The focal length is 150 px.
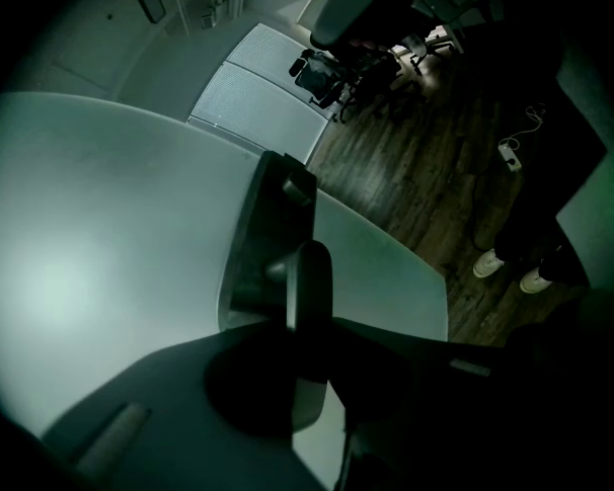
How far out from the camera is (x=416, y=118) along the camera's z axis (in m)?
1.00

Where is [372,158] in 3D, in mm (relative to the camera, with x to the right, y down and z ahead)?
(694, -925, 1420)

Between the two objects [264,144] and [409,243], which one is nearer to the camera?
[409,243]

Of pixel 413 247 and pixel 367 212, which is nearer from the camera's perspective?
pixel 413 247

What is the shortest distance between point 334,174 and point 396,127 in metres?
0.96

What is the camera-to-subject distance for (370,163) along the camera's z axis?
1433 millimetres

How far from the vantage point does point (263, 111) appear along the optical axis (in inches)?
80.84

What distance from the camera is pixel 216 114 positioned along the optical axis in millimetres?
1783

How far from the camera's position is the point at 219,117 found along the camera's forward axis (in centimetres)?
182.9

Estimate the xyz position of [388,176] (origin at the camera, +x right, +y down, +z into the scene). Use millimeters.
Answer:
(731, -617, 1207)

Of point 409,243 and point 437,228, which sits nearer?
point 437,228

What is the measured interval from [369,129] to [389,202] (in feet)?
3.81

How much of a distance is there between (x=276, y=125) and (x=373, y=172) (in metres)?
2.04

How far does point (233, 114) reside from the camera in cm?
189.5

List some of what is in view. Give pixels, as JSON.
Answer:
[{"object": "white plug strip", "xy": [508, 153]}]

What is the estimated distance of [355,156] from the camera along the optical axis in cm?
166.1

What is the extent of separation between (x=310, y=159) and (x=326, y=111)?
1.01 metres

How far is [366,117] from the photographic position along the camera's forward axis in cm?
162.6
